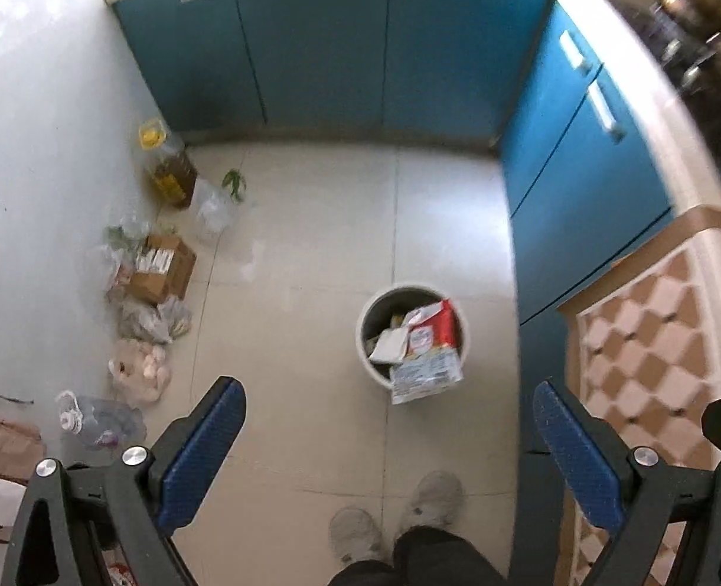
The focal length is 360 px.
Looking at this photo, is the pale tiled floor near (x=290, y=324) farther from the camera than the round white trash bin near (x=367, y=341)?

yes

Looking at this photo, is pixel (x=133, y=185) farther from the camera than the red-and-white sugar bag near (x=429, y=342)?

yes

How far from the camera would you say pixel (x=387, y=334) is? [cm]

79.4 cm

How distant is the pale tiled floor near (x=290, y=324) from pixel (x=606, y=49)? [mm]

1033 mm

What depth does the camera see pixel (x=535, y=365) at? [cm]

79.1 cm

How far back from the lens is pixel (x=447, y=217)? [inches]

44.7 in

